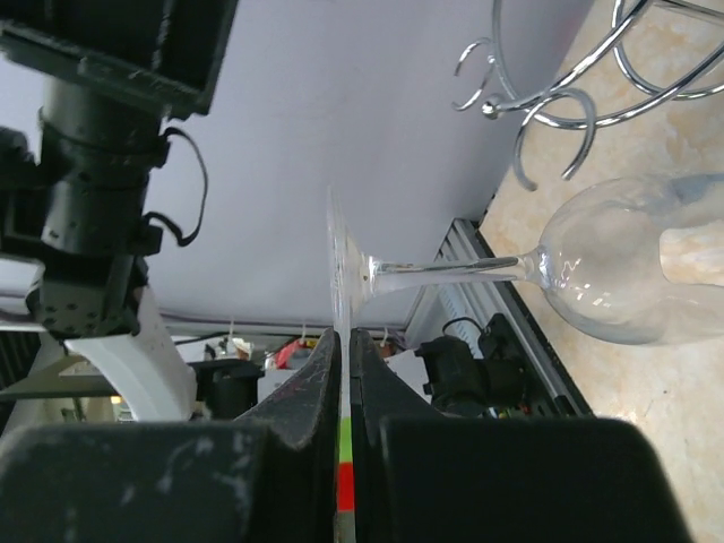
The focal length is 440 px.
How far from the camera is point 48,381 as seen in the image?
2.266ft

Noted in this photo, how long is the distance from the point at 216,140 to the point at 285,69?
135mm

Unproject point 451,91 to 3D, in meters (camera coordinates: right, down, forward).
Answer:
(0.126, -0.258, 0.617)

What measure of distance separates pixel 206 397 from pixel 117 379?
13.2 centimetres

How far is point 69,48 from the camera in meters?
0.167

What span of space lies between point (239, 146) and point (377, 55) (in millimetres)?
222

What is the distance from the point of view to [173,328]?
80.0cm

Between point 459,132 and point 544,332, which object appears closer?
point 544,332

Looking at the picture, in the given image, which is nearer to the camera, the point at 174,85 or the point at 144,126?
the point at 174,85

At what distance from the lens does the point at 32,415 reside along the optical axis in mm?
3613

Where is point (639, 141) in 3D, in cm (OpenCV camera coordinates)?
(27.9, -13.4, 44.1)

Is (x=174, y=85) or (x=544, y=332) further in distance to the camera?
(x=544, y=332)

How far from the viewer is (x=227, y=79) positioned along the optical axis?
0.553 metres

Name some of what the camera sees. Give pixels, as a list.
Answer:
- wine glass (617, 272)

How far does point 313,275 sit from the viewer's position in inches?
31.76

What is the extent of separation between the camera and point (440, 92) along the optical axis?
616mm

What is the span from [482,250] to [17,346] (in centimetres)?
416.4

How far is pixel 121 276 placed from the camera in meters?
0.296
